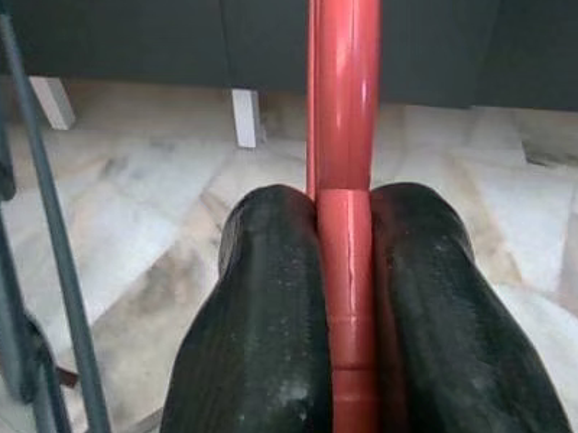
The difference in camera distance, the point at [257, 70] minus the point at [328, 306], is 78.8 cm.
Comparing the red bar at [346, 48] and the point at [260, 318], the smaller distance from the camera belongs to the point at [260, 318].
From the lens, the point at [435, 241] is about 7.5 cm away.
